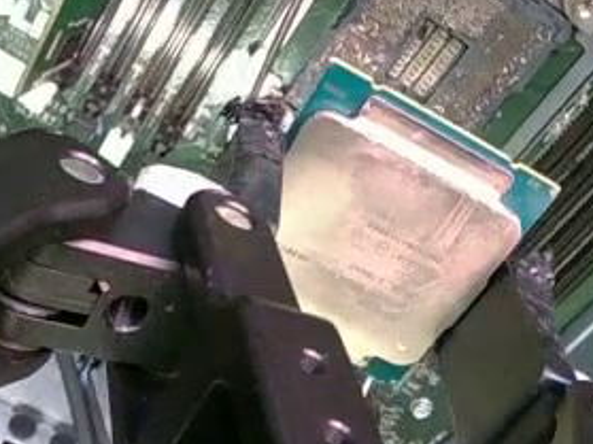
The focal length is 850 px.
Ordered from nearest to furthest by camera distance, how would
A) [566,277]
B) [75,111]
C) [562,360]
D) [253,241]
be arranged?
1. [253,241]
2. [562,360]
3. [75,111]
4. [566,277]

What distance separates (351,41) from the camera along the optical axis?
223mm

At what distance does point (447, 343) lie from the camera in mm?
155

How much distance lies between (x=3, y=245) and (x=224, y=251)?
2.6 cm

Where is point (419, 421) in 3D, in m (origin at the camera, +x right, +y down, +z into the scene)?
(0.043, 0.070, 0.291)

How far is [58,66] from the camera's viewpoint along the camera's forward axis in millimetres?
217

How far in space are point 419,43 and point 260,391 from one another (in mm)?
161

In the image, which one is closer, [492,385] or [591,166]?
[492,385]

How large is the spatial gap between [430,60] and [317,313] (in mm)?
97

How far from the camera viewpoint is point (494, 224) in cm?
14.2

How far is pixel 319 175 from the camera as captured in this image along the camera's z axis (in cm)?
14.0

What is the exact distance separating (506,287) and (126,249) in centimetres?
7.2

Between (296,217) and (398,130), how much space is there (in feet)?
0.073

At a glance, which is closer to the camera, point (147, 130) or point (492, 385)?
point (492, 385)

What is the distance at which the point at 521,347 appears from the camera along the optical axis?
0.134 metres

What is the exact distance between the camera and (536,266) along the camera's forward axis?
152 millimetres

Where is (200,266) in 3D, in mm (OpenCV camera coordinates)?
(-11, 5, 100)

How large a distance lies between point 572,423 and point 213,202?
5.7cm

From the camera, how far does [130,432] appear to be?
0.102 m

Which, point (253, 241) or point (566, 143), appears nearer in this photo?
point (253, 241)

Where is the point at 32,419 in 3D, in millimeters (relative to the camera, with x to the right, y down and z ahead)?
(-101, 76, 321)

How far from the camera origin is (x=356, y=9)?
0.719ft

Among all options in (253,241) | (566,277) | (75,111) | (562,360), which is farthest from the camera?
(566,277)
